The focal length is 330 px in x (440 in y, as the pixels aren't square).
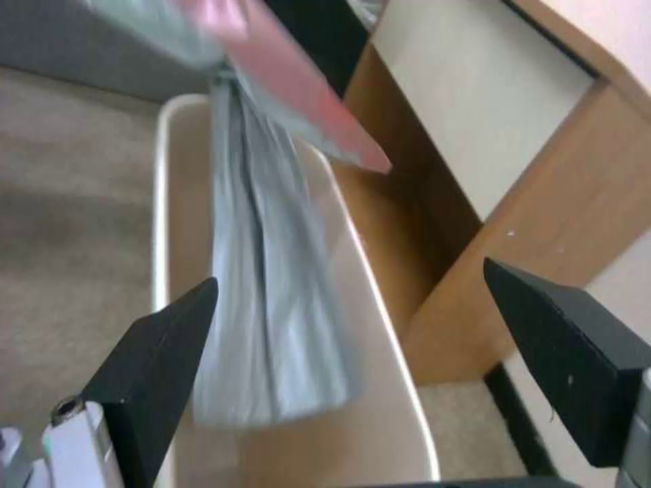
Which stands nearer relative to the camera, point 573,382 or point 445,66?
point 573,382

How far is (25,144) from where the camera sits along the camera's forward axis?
1.605 ft

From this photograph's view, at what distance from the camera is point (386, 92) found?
689 mm

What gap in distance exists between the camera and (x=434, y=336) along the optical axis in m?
0.503

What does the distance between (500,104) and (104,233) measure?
543mm

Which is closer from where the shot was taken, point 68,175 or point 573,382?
point 573,382

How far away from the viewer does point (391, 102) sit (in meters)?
0.706

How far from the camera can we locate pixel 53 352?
369 millimetres

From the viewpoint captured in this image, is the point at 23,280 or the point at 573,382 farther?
the point at 23,280

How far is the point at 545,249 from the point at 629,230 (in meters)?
0.174

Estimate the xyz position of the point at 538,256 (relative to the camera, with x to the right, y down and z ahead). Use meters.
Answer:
(0.297, 0.011, 0.455)

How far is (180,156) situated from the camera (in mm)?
250

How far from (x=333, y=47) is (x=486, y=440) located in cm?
65.1

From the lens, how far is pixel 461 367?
625mm

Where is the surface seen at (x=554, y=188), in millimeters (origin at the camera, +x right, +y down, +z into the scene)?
(257, -49, 366)

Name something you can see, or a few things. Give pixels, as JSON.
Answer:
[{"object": "bag", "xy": [271, 291]}]

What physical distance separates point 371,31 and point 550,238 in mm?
404

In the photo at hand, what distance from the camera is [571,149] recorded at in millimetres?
335
